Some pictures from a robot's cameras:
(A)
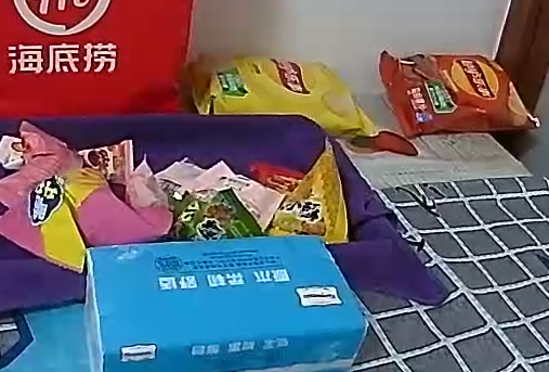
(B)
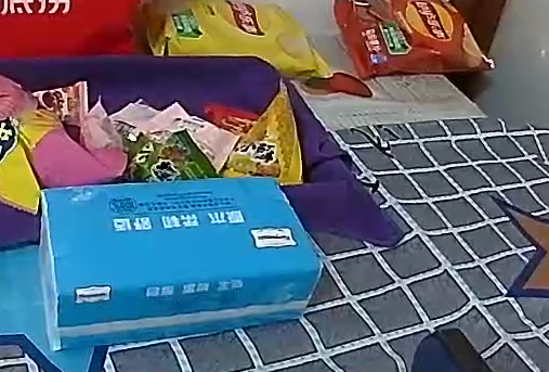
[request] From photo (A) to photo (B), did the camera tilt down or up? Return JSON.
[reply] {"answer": "down"}
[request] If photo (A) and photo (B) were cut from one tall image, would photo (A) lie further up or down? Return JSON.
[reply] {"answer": "up"}
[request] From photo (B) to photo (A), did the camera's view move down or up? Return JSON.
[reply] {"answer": "up"}
